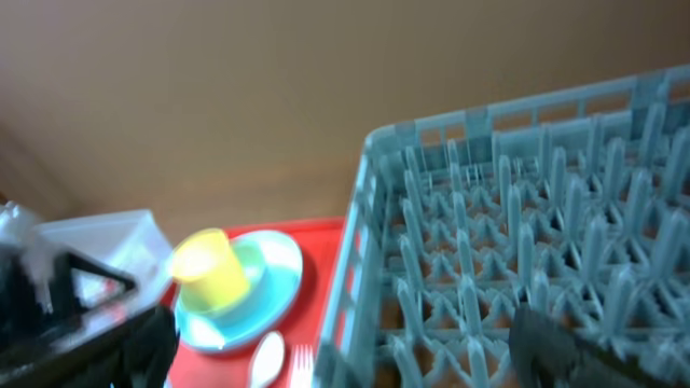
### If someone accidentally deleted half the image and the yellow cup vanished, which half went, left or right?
left

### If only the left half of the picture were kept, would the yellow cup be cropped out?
no

